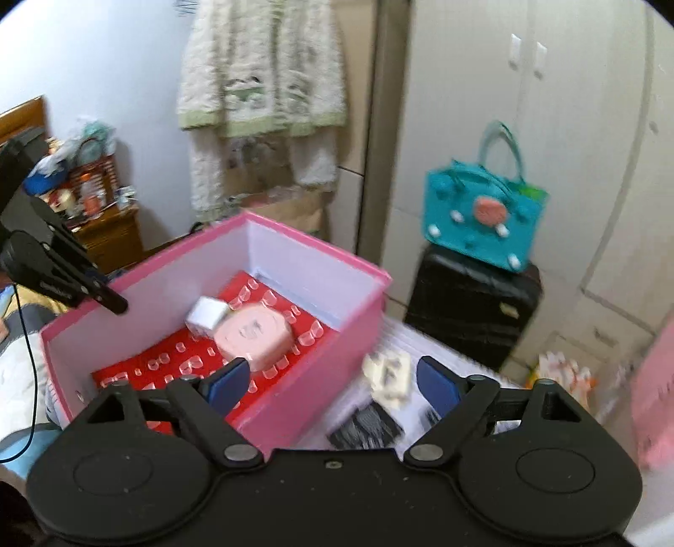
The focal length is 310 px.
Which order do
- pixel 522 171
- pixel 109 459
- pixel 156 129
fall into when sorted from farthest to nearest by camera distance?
pixel 156 129, pixel 522 171, pixel 109 459

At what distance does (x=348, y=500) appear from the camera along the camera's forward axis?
4.6cm

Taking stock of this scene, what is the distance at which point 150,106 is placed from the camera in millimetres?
1087

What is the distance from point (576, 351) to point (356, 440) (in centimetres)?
102.7

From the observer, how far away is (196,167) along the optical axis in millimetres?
926

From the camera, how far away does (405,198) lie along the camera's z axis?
3.339ft

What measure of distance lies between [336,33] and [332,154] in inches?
19.92

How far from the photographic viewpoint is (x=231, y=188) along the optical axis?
139.5cm

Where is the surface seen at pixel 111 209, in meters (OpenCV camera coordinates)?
(-0.847, -0.319, 0.958)

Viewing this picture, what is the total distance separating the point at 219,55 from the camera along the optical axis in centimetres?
68.5

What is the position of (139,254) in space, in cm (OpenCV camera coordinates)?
(-77.7, -15.3, 109.0)

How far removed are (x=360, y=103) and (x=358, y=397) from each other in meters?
1.081

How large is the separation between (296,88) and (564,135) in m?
0.853

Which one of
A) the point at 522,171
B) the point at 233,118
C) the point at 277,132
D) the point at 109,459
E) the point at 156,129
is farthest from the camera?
the point at 156,129

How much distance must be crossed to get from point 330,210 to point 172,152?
0.855m

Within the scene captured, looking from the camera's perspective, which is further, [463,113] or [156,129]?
[156,129]

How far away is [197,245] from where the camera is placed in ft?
1.114

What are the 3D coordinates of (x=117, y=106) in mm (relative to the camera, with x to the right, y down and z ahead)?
(-955, -828, 969)

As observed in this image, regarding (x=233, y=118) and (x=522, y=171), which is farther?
(x=233, y=118)

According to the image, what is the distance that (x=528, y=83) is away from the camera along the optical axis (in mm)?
579

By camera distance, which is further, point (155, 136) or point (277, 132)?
point (155, 136)

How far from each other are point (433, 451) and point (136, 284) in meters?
0.326

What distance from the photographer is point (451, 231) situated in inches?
31.08
